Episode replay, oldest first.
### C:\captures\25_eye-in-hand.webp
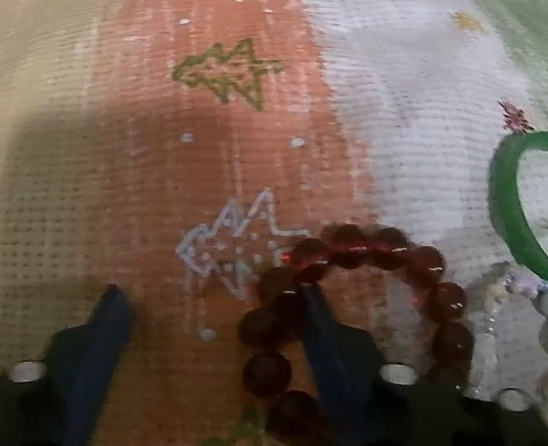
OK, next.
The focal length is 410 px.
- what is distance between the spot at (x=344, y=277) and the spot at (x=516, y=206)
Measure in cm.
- About 7.7 centimeters.
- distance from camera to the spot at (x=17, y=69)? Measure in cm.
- About 14.7 centimeters.
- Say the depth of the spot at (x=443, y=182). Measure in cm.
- About 14.1 centimeters.
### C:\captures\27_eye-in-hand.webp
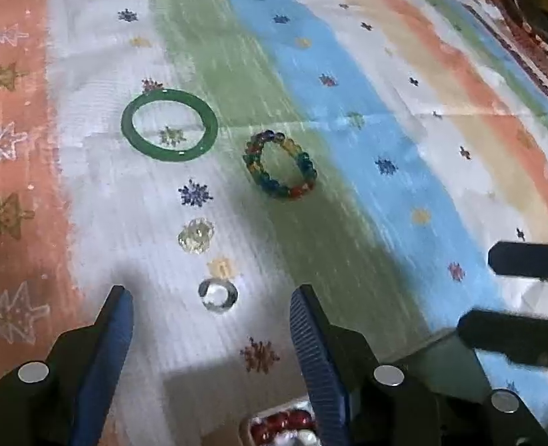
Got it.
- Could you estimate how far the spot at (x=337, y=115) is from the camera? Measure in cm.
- About 39.3 centimeters.
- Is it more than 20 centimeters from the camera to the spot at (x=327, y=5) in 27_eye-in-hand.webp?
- Yes.
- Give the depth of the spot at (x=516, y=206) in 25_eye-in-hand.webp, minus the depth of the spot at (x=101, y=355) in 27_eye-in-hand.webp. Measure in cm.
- 5.2 centimeters.
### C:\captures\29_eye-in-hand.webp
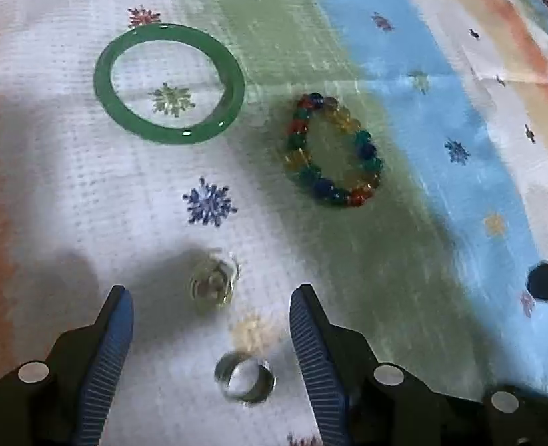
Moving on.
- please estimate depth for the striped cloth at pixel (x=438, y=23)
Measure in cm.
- About 33.6 centimeters.
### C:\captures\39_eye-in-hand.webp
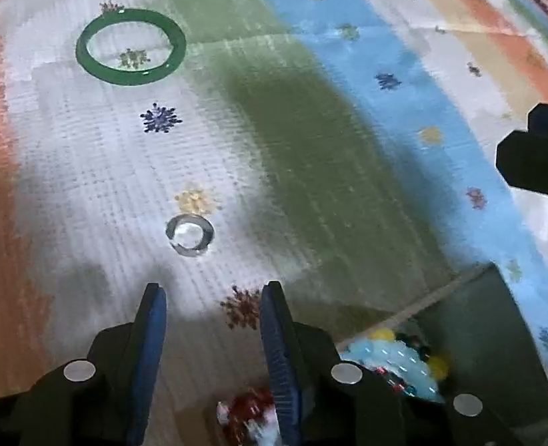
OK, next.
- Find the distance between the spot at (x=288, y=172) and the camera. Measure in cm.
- About 24.1 centimeters.
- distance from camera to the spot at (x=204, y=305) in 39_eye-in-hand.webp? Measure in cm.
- About 18.7 centimeters.
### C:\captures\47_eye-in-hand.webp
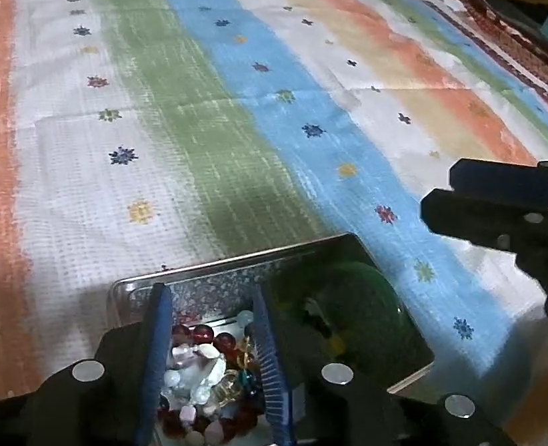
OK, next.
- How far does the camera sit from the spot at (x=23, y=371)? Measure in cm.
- About 18.4 centimeters.
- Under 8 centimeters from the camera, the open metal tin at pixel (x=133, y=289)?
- No.
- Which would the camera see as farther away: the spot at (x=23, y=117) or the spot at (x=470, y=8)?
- The spot at (x=470, y=8).
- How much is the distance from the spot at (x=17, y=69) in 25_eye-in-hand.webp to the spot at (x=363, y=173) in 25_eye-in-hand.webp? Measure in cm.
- About 15.3 centimeters.
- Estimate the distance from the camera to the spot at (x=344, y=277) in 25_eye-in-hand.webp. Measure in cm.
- About 12.4 centimeters.
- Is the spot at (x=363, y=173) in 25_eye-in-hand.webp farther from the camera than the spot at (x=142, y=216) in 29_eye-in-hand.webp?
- No.
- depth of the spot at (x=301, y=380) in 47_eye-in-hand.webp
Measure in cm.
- About 8.0 centimeters.
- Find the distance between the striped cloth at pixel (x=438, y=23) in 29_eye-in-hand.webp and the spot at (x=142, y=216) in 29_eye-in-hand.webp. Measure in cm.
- About 33.3 centimeters.
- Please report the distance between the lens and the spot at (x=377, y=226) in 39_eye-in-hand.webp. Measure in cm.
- About 24.5 centimeters.
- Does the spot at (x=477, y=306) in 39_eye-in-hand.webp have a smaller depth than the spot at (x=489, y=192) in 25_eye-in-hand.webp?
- No.
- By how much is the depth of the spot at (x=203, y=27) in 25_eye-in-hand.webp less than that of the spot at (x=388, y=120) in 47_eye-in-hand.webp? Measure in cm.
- 30.0 centimeters.
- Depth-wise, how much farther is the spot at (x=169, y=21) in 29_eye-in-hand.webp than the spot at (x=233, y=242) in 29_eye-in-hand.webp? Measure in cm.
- About 3.0 centimeters.
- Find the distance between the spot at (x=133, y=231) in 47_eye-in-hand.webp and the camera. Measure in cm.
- About 27.2 centimeters.
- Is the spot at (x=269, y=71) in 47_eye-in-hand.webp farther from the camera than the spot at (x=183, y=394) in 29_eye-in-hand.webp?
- Yes.
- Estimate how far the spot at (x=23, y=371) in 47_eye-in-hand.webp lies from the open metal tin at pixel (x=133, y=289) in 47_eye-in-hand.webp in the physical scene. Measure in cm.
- About 9.0 centimeters.
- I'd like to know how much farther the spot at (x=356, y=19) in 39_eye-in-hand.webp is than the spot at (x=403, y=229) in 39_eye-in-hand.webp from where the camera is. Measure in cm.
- About 9.5 centimeters.
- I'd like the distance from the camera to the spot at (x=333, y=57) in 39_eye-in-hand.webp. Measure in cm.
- About 30.7 centimeters.
